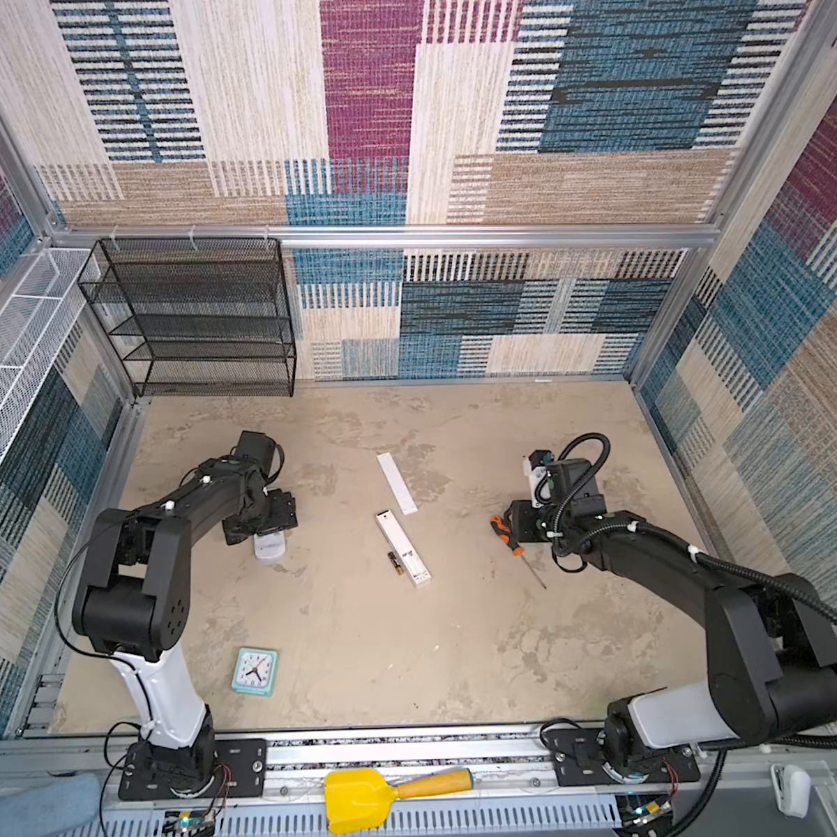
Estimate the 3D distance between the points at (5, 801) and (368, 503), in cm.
68.7
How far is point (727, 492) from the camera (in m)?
0.99
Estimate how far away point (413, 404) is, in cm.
120.2
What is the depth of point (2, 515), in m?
0.83
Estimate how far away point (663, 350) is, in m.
1.19
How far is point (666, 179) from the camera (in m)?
0.93
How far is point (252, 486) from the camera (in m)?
0.73
